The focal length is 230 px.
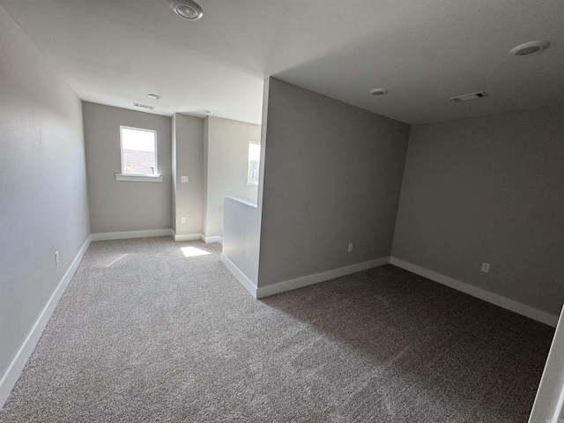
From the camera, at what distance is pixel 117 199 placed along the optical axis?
4.14 meters

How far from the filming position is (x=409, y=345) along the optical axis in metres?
1.97

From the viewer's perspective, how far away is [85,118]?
3.66 metres

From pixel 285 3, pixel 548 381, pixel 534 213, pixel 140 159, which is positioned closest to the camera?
pixel 548 381

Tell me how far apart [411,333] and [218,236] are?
348 centimetres

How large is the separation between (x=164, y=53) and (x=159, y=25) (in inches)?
16.0

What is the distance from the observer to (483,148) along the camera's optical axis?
284cm

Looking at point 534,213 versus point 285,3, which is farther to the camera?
point 534,213

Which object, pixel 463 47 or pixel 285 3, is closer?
pixel 285 3

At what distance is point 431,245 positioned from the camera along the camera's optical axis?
3371mm

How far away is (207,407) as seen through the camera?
1.34 meters

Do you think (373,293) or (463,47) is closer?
(463,47)

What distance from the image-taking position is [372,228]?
351 centimetres

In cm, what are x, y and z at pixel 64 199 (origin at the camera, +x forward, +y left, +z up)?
(256, 245, 13)

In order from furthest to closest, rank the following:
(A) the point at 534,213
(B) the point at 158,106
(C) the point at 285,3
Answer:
(B) the point at 158,106 > (A) the point at 534,213 > (C) the point at 285,3

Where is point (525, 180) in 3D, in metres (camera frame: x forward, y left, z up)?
(2.55, -2.73, 0.35)

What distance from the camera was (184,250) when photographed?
3.91 metres

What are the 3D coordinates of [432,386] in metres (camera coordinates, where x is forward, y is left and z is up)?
(1.59, -1.05, -1.22)

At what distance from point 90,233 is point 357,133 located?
4.66 metres

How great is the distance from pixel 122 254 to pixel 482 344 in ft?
15.0

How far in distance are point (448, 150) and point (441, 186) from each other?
0.50 metres

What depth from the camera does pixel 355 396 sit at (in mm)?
1481

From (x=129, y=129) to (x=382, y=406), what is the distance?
5043 mm
